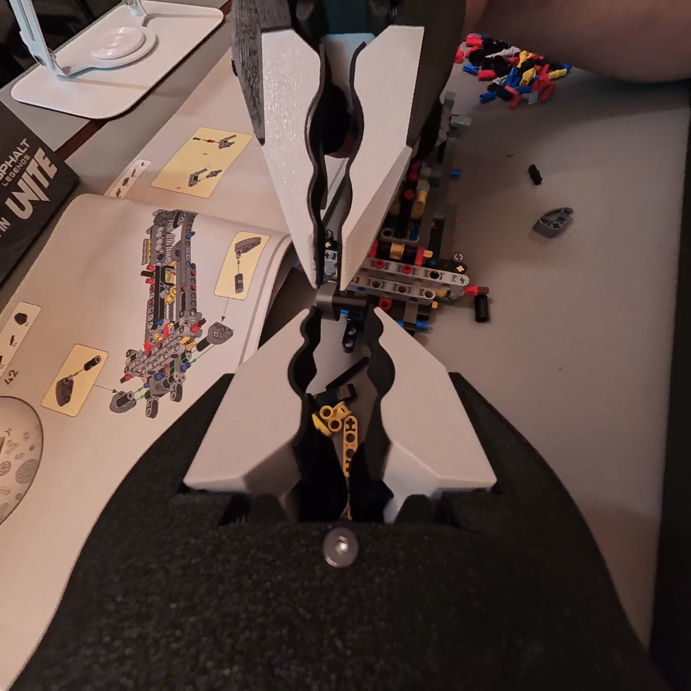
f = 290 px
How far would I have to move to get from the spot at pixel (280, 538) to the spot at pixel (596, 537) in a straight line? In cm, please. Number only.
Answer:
16.4
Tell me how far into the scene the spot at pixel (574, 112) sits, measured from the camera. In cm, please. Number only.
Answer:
24.6
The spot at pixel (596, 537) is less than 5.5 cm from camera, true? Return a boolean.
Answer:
False
